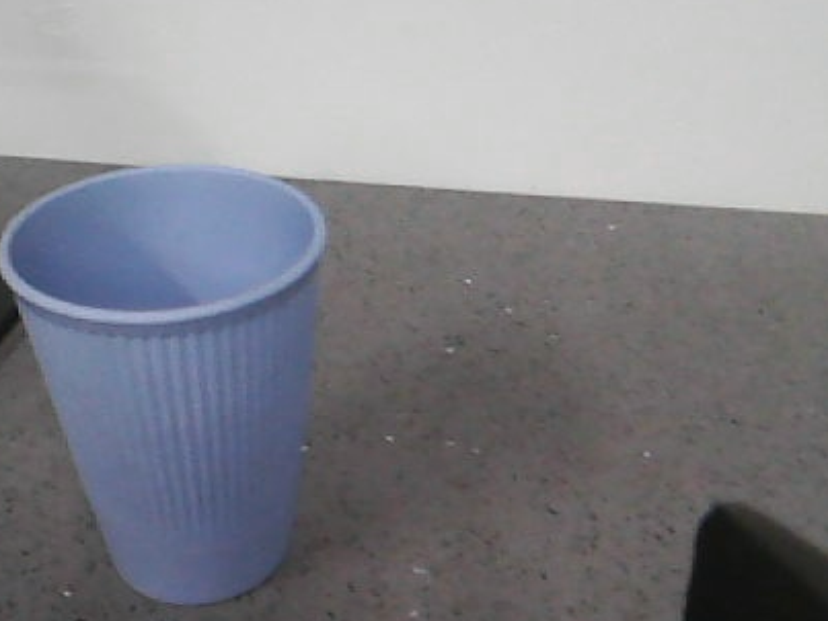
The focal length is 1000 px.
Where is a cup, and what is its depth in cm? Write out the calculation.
Position in the image: (163, 282)
Edge pixels: (132, 169), (283, 559)
Size in the image = √((283 - 132)² + (559 - 169)²) = 418 px
Real size ≈ 12.1 cm
Distance = focal length · real size / size in the image = 1000 · 12.1 / 418 = 28.9 cm
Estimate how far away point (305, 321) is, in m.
0.251
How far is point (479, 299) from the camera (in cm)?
43.2
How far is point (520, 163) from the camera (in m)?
0.520
